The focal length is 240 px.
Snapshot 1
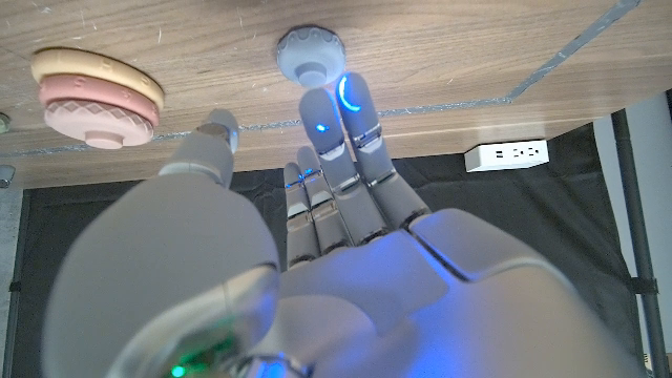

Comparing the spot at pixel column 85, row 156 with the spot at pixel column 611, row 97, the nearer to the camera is the spot at pixel column 611, row 97.
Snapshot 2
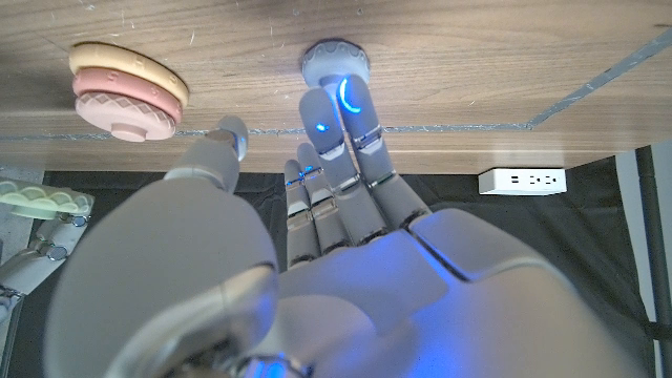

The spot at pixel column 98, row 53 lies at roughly 19.6 centimetres from the camera.
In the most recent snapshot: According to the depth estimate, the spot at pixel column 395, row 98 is 26.2 centimetres from the camera.
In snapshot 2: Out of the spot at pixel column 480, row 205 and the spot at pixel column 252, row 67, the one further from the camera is the spot at pixel column 480, row 205.
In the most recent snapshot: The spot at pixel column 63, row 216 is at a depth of 23.0 centimetres.
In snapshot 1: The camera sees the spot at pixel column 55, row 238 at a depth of 67.9 centimetres.
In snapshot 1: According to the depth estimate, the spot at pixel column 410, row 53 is 22.0 centimetres from the camera.
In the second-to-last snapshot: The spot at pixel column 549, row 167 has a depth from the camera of 52.4 centimetres.
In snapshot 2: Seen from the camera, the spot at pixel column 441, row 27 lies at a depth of 17.1 centimetres.
